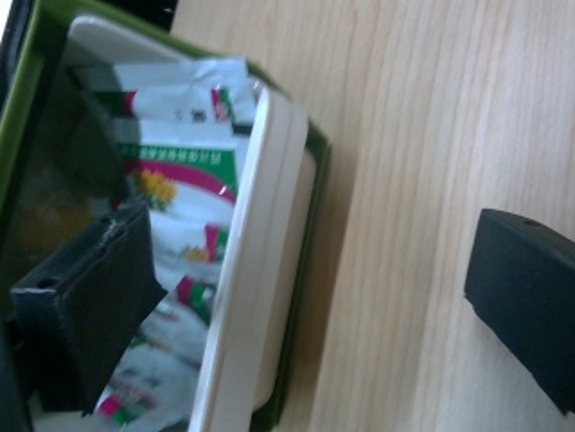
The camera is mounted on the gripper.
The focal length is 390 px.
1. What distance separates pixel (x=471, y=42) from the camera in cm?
14.7 centimeters.
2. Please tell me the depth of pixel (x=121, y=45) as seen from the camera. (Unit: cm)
13.2 centimeters.
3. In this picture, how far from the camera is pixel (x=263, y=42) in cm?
28.0 centimeters.
